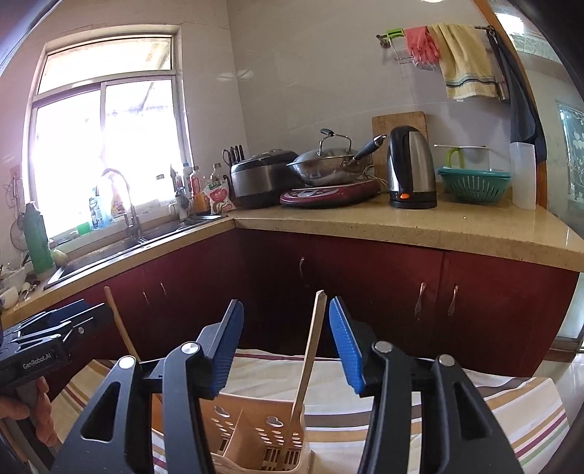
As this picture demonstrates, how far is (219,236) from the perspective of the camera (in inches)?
31.56

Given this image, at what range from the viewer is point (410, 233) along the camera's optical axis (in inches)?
15.47

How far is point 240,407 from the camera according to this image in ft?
0.55

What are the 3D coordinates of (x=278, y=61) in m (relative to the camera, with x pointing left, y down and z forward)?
(0.042, -1.183, 1.030)

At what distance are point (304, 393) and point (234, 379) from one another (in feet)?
0.91

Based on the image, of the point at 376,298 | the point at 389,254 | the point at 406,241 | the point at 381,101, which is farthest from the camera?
the point at 381,101

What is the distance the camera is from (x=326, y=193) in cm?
67.5

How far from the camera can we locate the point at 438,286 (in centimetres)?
38.4

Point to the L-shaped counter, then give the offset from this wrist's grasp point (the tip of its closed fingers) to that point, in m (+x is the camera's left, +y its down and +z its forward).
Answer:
(438, 226), offset (-0.305, -0.084, 0.239)

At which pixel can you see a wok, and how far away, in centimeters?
(328, 164), 70.3 centimeters

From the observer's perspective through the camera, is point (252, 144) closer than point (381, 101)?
No

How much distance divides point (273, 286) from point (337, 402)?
560 mm

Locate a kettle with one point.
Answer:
(410, 167)

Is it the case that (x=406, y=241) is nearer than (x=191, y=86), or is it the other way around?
(x=406, y=241)

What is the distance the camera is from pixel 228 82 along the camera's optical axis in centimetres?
128.0

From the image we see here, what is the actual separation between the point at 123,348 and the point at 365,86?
1450 millimetres

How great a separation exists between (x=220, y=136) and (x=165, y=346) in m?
1.30

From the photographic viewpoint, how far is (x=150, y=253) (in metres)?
0.61

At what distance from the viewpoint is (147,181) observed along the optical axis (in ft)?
3.68

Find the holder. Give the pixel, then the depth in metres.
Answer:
[248, 430], 0.167 metres

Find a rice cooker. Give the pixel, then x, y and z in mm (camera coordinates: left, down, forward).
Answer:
(262,178), at (90, -292, 883)

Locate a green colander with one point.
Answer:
(475, 186)

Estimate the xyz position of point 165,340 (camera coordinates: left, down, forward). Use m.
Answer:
(0.424, 0.321, 0.666)
